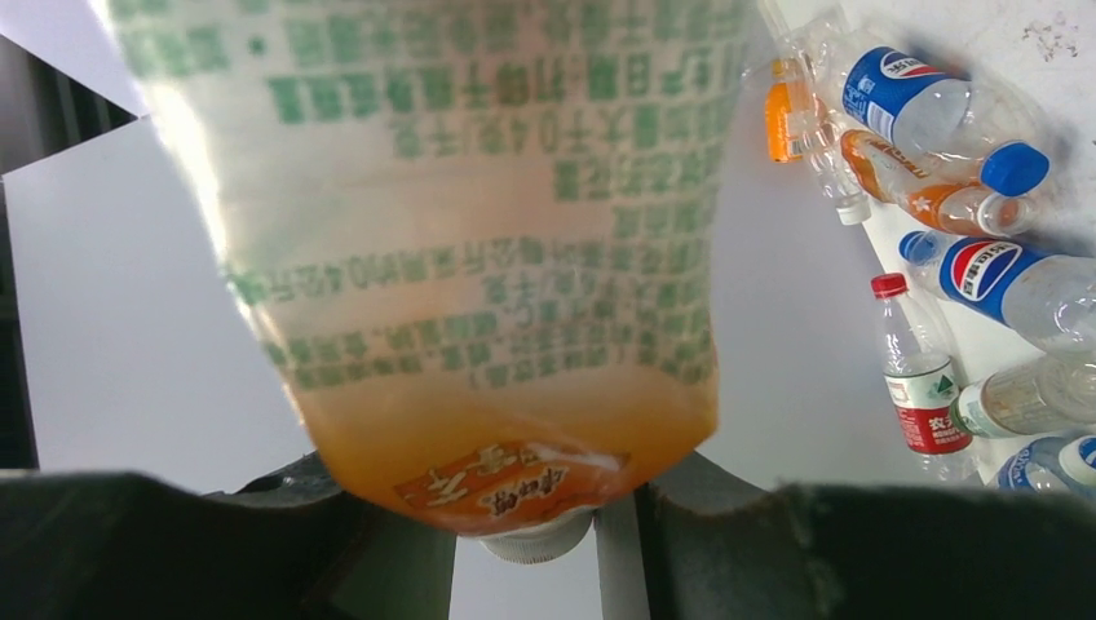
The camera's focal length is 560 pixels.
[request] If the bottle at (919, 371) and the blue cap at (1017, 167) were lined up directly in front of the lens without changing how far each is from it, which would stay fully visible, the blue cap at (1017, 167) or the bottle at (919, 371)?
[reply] the blue cap
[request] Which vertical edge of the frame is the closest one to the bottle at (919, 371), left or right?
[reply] right
